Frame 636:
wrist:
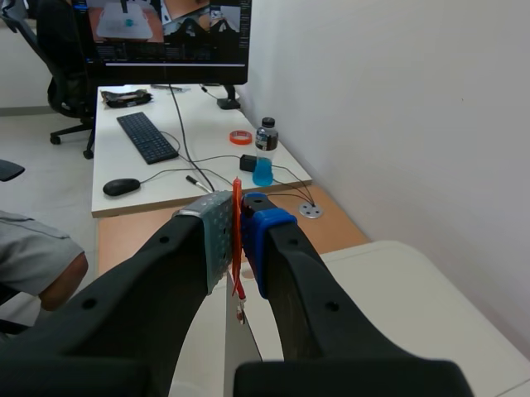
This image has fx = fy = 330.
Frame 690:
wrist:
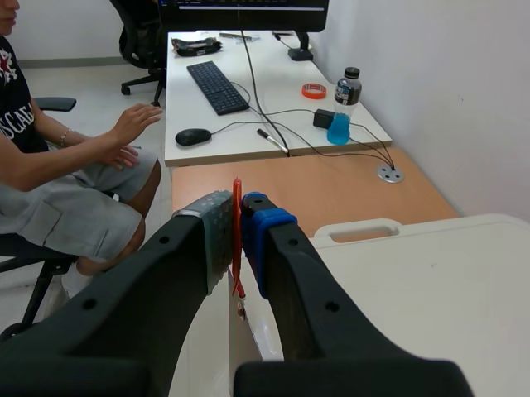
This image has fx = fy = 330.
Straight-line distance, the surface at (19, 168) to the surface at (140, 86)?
223.7 centimetres
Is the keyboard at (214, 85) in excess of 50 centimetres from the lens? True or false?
True
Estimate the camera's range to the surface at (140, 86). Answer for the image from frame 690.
267.4 centimetres
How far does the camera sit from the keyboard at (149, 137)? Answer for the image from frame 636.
122.1 centimetres
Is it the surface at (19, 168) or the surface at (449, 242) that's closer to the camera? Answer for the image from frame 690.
The surface at (449, 242)
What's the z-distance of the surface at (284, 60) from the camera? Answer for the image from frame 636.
121.0 centimetres
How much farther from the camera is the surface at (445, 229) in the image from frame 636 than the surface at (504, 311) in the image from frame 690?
29.6 centimetres
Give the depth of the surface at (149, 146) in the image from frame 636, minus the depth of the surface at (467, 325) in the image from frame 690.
79.7 centimetres
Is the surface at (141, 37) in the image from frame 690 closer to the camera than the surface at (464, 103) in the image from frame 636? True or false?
False
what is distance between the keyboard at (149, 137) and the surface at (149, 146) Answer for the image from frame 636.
6.7 centimetres
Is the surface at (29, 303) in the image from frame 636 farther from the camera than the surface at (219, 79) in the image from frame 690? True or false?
True
